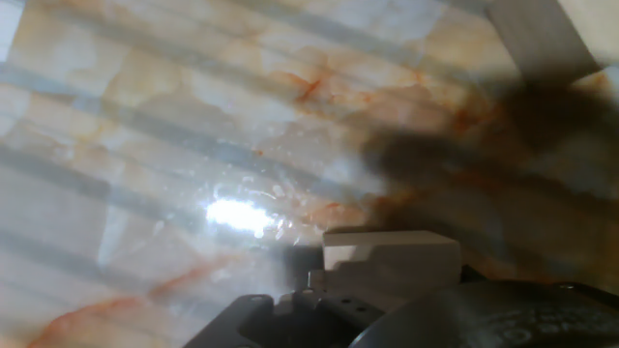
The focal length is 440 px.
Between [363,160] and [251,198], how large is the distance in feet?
0.23

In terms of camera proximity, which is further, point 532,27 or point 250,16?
point 250,16

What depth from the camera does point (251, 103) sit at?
25.8 centimetres

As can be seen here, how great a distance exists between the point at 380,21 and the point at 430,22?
30mm

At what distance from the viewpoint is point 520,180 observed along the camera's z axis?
0.860ft

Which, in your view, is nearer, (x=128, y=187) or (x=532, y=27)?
(x=532, y=27)

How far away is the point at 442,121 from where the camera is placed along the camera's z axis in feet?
0.86

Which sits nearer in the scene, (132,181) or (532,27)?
(532,27)

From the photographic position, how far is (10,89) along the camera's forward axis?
253mm

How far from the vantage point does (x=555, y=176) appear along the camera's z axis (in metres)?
0.26

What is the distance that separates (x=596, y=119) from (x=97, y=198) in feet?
0.98

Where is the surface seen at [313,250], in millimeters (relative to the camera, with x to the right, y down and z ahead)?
(-1, 44, 257)

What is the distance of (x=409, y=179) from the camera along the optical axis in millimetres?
260

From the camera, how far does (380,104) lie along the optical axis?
0.856 ft

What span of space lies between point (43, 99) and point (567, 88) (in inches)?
12.19

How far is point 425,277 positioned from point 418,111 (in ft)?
0.39

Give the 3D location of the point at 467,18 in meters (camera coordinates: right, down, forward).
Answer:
(0.091, -0.095, 0.265)

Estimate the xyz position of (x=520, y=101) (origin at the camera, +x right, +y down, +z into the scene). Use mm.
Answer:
(123, -45, 264)

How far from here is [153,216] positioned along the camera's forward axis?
0.835 ft

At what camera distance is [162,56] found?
257mm

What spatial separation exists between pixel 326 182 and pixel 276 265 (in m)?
0.06
